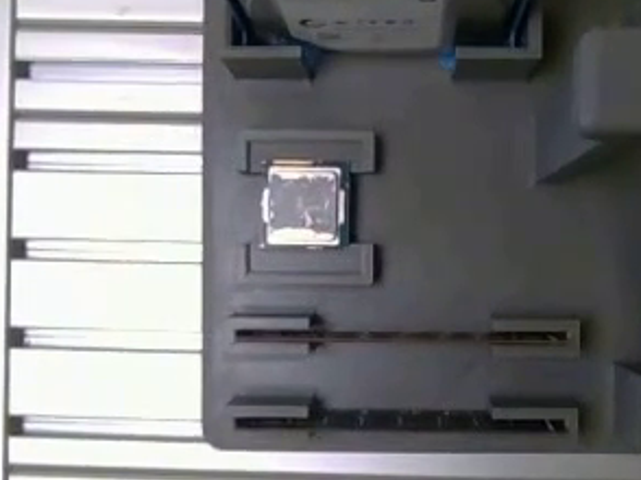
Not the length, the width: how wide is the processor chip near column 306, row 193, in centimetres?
3.4 centimeters
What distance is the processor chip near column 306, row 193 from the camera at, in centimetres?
35.8 centimeters
